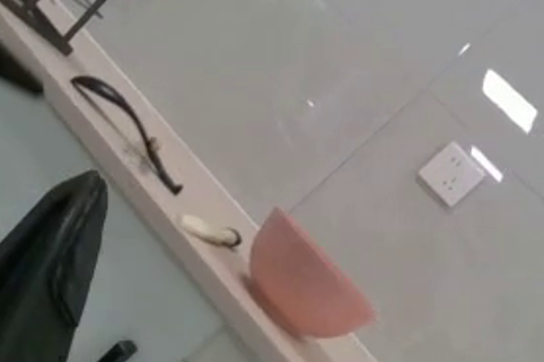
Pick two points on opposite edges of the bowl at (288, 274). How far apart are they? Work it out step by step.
Actual size ≈ 11.9 cm
Edges: (255, 239), (343, 333)
Size in the image = √((343 - 255)² + (333 - 239)²) = 129 px
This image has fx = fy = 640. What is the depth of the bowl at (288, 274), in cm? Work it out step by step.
Distance = focal length × actual size / size in the image = 640 × 11.9 / 129 = 59.0 cm
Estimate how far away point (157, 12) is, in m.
1.303
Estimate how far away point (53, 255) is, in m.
0.099
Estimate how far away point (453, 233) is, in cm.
109.6
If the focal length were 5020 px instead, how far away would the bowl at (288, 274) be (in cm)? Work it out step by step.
Distance = focal length × actual size / size in the image = 5020 × 11.9 / 129 = 463.1 cm
